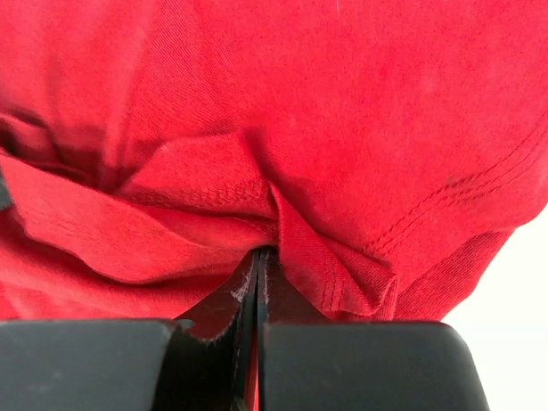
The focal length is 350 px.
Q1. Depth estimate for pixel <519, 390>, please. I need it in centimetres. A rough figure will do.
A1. 16 cm

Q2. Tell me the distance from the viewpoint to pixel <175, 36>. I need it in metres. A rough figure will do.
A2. 0.12 m

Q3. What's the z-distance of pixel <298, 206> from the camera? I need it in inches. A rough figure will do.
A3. 5 in

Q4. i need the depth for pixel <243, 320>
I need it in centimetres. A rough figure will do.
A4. 7 cm

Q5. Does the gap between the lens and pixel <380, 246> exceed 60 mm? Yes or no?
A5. yes

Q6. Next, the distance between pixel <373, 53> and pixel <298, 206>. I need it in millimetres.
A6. 58 mm

